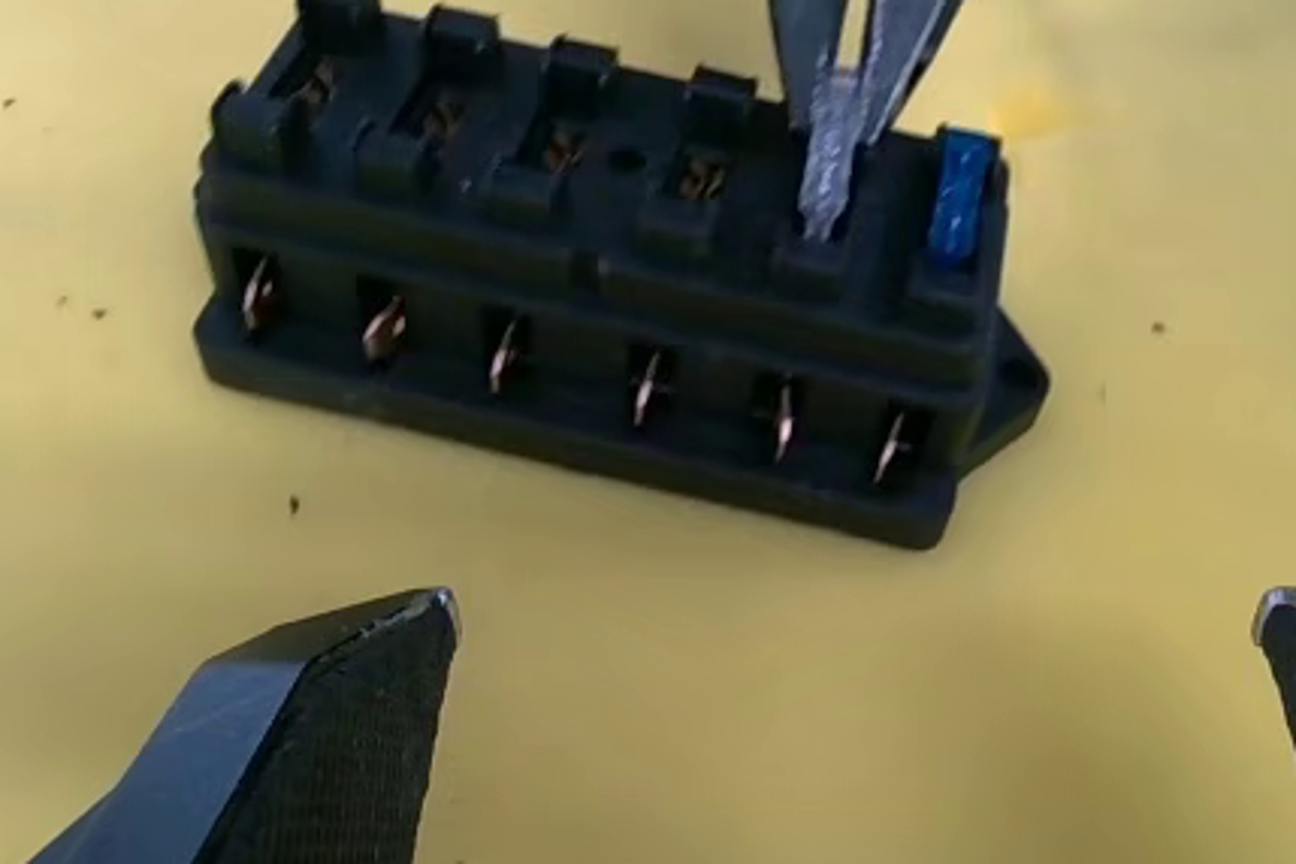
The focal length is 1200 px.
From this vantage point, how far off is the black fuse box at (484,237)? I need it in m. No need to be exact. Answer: 0.13 meters
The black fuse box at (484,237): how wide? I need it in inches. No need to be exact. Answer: 2 inches
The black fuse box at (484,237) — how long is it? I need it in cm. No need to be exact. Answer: 10 centimeters
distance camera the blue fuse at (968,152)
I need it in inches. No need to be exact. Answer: 5 inches
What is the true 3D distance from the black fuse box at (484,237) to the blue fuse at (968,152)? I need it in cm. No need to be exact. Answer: 6 centimeters
